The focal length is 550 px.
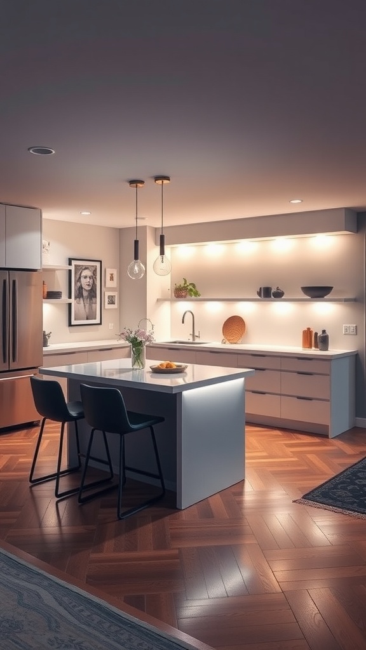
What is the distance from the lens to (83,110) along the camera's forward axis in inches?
118

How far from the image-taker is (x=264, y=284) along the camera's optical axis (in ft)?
23.1

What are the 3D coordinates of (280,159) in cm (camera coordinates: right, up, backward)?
(70, 119, -397)

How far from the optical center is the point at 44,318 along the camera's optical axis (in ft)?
23.0

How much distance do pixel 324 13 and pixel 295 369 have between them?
4462 millimetres

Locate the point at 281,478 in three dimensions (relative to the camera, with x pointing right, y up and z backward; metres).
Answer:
(0.80, -1.26, -4.51)

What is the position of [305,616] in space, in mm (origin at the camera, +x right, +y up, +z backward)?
(561, -1329, -2518)

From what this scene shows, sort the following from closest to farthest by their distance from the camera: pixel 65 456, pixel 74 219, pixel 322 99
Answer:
pixel 322 99 → pixel 65 456 → pixel 74 219

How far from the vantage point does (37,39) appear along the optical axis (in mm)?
2188

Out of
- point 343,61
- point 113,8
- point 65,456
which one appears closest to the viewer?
point 113,8

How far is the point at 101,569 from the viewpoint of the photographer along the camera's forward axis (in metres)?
2.97

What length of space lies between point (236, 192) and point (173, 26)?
3136 mm

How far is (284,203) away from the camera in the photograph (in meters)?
5.71

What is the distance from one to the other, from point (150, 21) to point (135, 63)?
1.23ft

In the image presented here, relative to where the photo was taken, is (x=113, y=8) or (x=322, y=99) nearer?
(x=113, y=8)

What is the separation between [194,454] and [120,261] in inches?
179

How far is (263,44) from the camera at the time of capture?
2.23 m

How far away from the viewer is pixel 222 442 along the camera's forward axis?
427cm

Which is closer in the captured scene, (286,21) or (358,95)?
(286,21)

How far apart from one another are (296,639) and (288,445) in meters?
3.30

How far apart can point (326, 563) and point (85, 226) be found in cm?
561

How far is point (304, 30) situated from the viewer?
2.11m

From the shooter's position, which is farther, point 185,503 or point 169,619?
point 185,503
